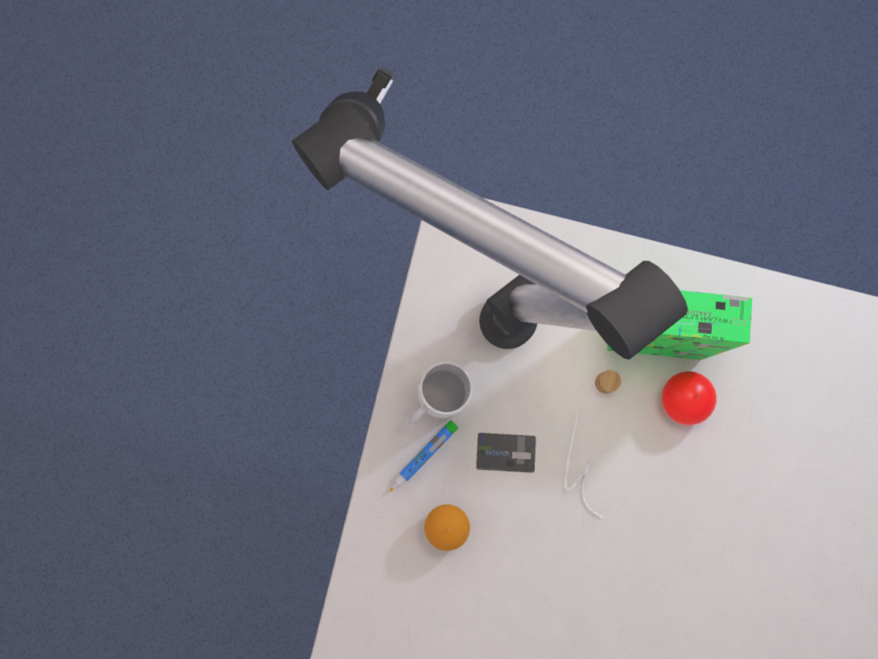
The z-distance from the camera to the card at (505, 452) is 1.5 meters.
The range from the camera to the cylinder at (608, 381) is 1.5 meters.
The spot at pixel (261, 171) has a depth from the camera of 2.5 meters.
Going straight from the spot at pixel (8, 507) to the cylinder at (608, 381) covers 1.5 meters.
The camera sees the spot at pixel (470, 633) at a depth of 1.5 meters.
Seen from the camera, the mug at (443, 391) lies at a depth of 1.5 meters.
